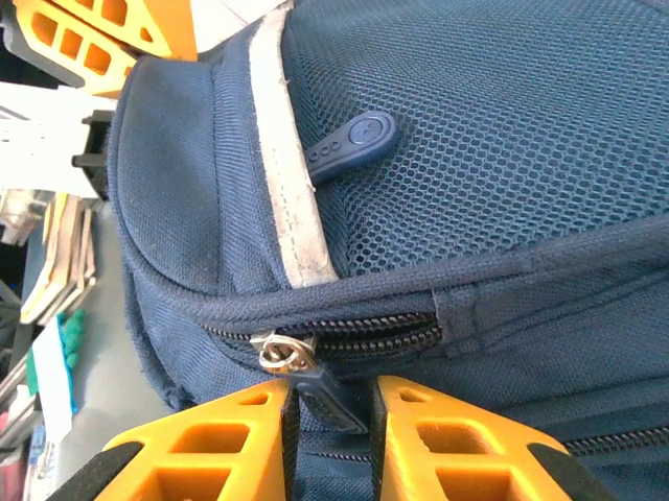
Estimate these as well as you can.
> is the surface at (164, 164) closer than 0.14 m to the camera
Yes.
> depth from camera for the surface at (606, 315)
I'd estimate 0.086 m.
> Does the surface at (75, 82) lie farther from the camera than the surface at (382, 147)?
Yes.
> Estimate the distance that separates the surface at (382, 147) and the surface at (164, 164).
Somewhere around 0.056 m.
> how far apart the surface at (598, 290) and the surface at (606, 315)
It comes to 0.006 m.
